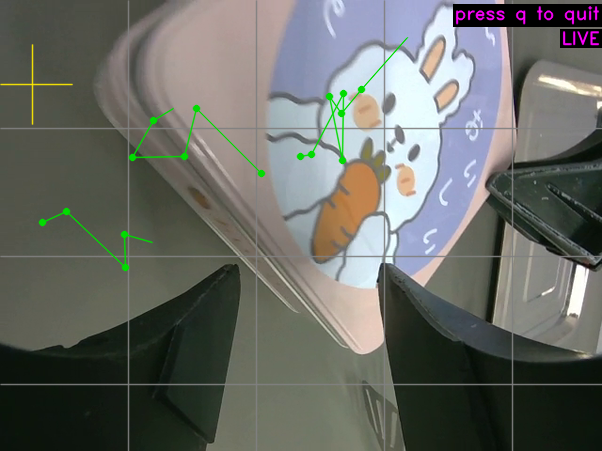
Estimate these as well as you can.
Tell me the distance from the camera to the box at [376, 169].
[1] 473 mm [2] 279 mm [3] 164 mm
3
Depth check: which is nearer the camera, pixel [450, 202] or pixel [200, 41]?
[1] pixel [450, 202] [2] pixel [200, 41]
2
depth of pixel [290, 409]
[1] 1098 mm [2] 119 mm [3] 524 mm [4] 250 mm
4
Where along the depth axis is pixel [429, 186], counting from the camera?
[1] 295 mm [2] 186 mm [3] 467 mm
2
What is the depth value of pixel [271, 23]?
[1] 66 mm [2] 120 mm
2
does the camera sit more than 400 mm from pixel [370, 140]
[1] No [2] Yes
1
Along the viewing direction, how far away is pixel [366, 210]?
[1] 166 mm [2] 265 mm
1
